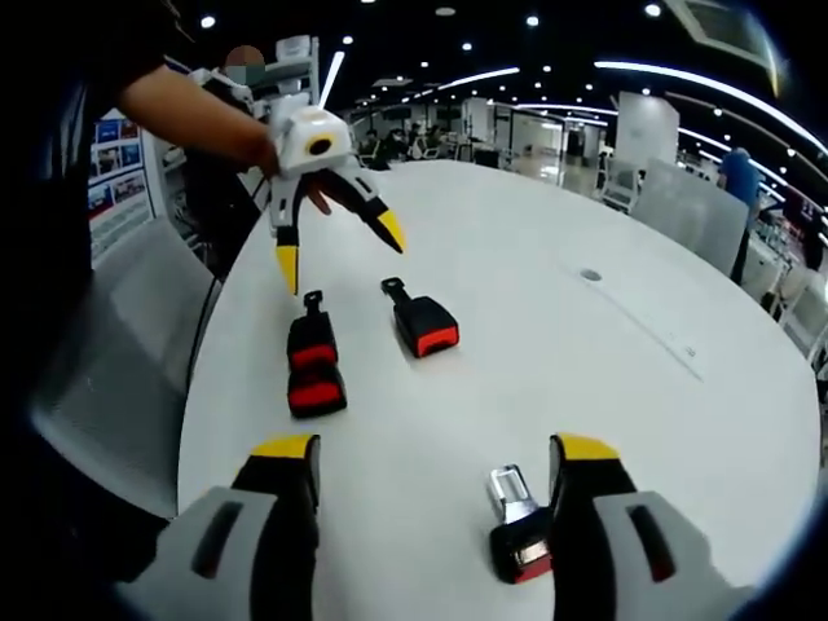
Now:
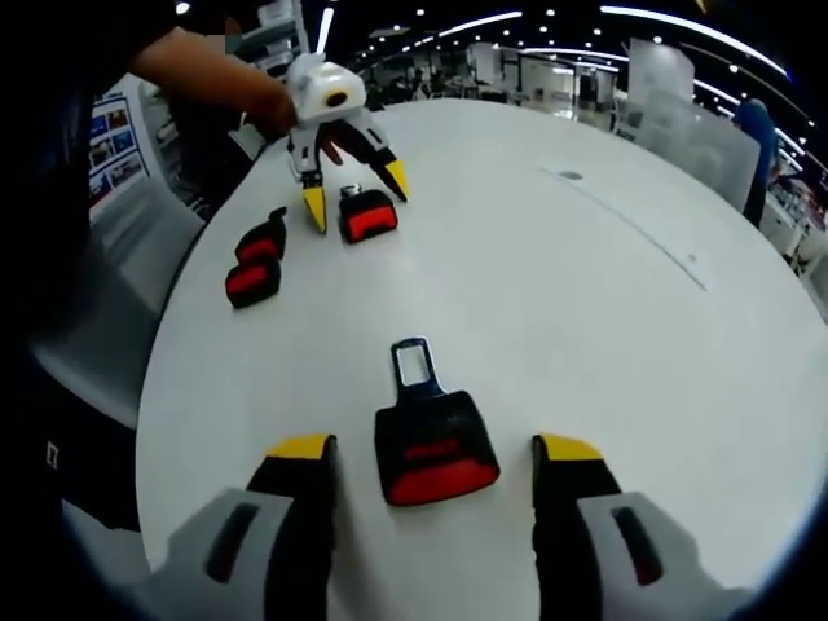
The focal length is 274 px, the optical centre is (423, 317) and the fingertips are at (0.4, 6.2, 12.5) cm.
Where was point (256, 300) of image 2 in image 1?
[325, 413]
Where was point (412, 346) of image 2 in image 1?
[505, 470]
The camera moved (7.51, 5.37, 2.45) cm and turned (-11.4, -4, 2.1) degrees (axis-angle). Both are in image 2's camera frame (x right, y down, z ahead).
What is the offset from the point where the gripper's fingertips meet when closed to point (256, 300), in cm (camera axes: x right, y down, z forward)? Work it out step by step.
Match in image 1: (325, 413)
Lens distortion: too large to triangulate
Depth ≈ 20.5 cm
Right of the camera ≈ -14.5 cm
Down from the camera ≈ -1.4 cm
From the fingertips = (right, down, depth) - fingertips = (-14.5, -1.4, 20.5) - (0.4, 6.2, 12.5) = (-14.9, -7.6, 8.0) cm
If I closed now, would that point be between the fingertips? no
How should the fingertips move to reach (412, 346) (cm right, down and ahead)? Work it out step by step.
Match in image 1: (505, 470)
Lens distortion: too large to triangulate
Depth ≈ 16.4 cm
Right of the camera = (x - centre x) × depth / focal length = (412 - 423) × 16.4 / 274 = -0.7 cm
Down from the camera = (y - centre y) × depth / focal length = (346 - 317) × 16.4 / 274 = 1.7 cm
From the fingertips = (right, down, depth) - fingertips = (-0.7, 1.7, 16.4) - (0.4, 6.2, 12.5) = (-1.1, -4.5, 3.9) cm
If I closed now, would that point be between the fingertips? no
